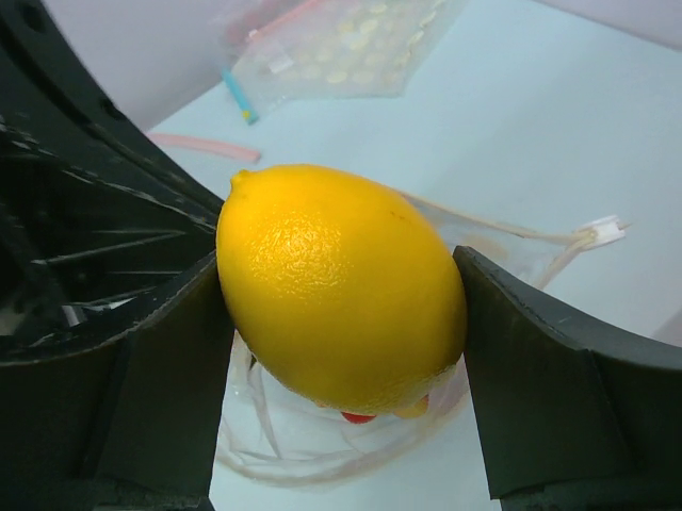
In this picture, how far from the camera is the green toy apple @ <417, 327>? I don't see a green toy apple.
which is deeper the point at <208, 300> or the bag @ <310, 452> the bag @ <310, 452>
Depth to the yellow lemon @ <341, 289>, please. 0.113 meters
